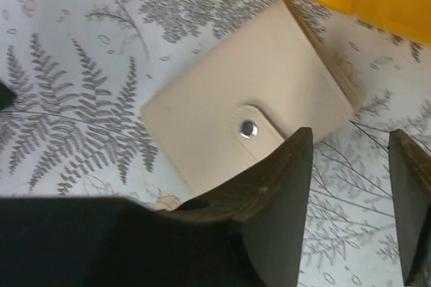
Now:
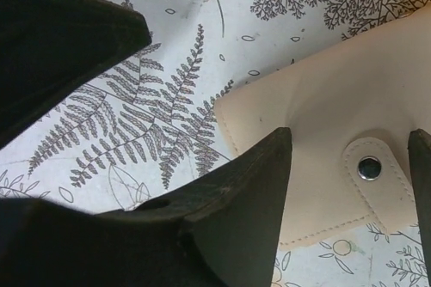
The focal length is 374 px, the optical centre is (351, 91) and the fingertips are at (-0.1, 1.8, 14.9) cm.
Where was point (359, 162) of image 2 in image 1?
[240, 126]
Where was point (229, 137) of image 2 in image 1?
[153, 132]
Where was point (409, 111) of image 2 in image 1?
[272, 83]
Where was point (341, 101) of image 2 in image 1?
[223, 85]
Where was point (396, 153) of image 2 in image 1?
[267, 114]
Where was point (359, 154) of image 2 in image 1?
[238, 119]
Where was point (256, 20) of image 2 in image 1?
[168, 44]
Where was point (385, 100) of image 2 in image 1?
[254, 78]
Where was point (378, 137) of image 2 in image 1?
[251, 104]
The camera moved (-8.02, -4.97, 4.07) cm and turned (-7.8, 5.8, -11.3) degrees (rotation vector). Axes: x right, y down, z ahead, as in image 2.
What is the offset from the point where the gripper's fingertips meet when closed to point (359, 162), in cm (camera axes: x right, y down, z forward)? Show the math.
In image 1: (240, 126)
Lens distortion: small
Without the rotation = (240, 126) rotated by (7.8, -5.8, 11.3) degrees = (198, 49)
Disparity in x = 198 - 359 = -161 px
Pixels from centre = 198 - 351 = -153 px
Depth = (focal length * move right - pixels from centre * move ahead) / disparity = (374 * (-8.02) - (-153) * 4.07) / (-161) = (-2999.48 - (-622.71)) / (-161) = -2376.77 / (-161) = 14.8 cm
Right of the camera = (x - centre x) * depth / focal length = (359 - 351) * 14.8 / 374 = 0.3 cm
Down from the camera = (y - centre y) * depth / focal length = (162 - 91) * 14.8 / 374 = 2.8 cm
Offset = (right, down, depth) - fingertips = (0.3, 2.8, 14.8) - (-0.1, 1.8, 14.9) = (0.4, 1.0, -0.1) cm
Would closing now pinch that exact spot? yes
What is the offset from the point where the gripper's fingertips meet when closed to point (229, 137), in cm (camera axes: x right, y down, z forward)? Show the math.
In image 1: (153, 132)
Lens distortion: small
Without the rotation = (153, 132) rotated by (7.8, -5.8, 11.3) degrees = (102, 36)
Disparity in x = 102 - 229 = -127 px
Pixels from centre = 102 - 351 = -249 px
Depth = (focal length * move right - pixels from centre * move ahead) / disparity = (374 * (-8.02) - (-249) * 4.07) / (-127) = (-2999.48 - (-1013.43)) / (-127) = -1986.05 / (-127) = 15.6 cm
Right of the camera = (x - centre x) * depth / focal length = (229 - 351) * 15.6 / 374 = -5.1 cm
Down from the camera = (y - centre y) * depth / focal length = (137 - 91) * 15.6 / 374 = 1.9 cm
Offset = (right, down, depth) - fingertips = (-5.1, 1.9, 15.6) - (-0.1, 1.8, 14.9) = (-5.0, 0.1, 0.7) cm
Would closing now pinch that exact spot? no
